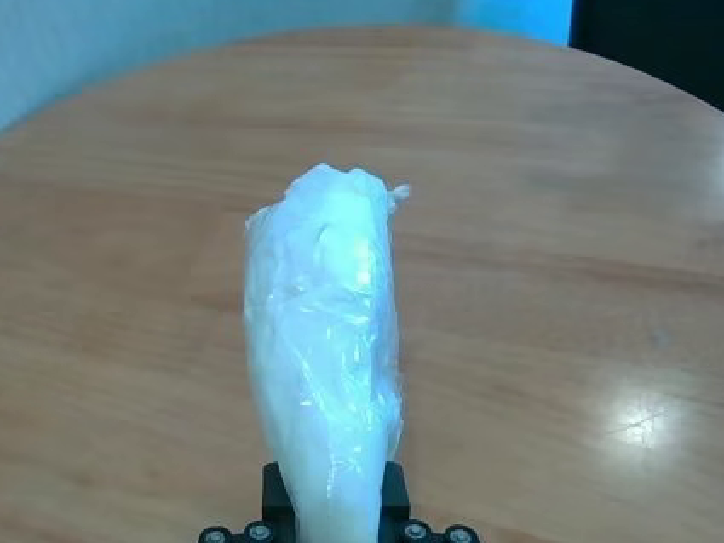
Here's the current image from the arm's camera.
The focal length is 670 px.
Question: What's the range from the camera to pixel column 535, row 126?
(A) 72.6 in
(B) 17.0 in
(C) 35.1 in
(D) 8.2 in
Answer: (B)

Question: Which one is less deep in the scene, pixel column 532, row 251 or pixel column 157, row 45?
(A) pixel column 532, row 251
(B) pixel column 157, row 45
Answer: (A)

Question: Please tell me whether pixel column 74, row 462 or pixel column 343, row 5 is farther from the camera.
(A) pixel column 74, row 462
(B) pixel column 343, row 5
Answer: (B)

Question: Guess how far pixel column 612, row 295 is from the lens.
(A) 6.4 in
(B) 13.1 in
(C) 26.7 in
Answer: (B)

Question: How far away from the viewer does pixel column 60, row 511 sit?
(A) 10.8 in
(B) 5.1 in
(C) 1.1 in
(D) 2.4 in
Answer: (A)

Question: Estimate the true distance between pixel column 535, row 126 and pixel column 343, row 5.
(A) 9.2 in
(B) 19.8 in
Answer: (B)

